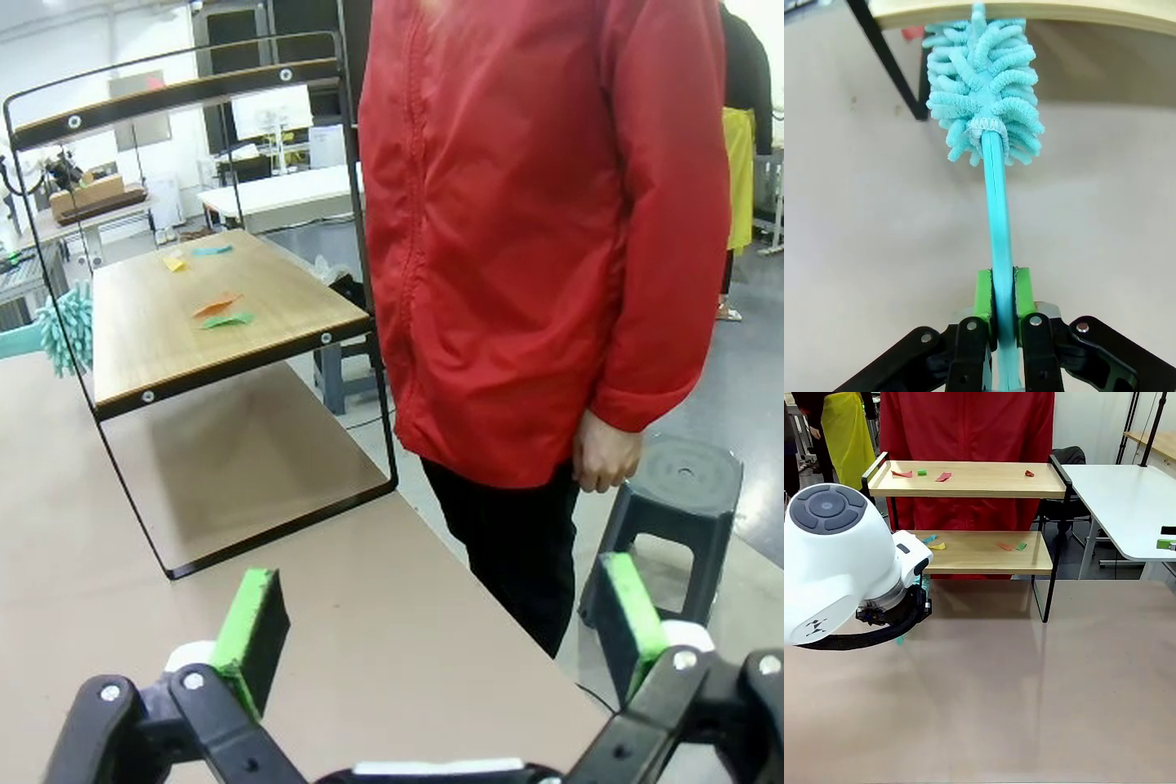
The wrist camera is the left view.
1. Give an estimate of the distance between the shelf near (154,342) and the red-jacketed person near (546,229). I need it in inches. Leave out the unit.
13.3
2. How far away does the red-jacketed person near (546,229) sit from the point where this was shot? I need it in inches. Leave out the unit.
19.0
3. the depth at the shelf near (154,342)? I need it in inches. Leave out the unit.
16.9
4. Estimate, in the real 3D scene, the distance from the spot at (490,135) to the spot at (679,29). I need it in inches. Leave out the unit.
7.2
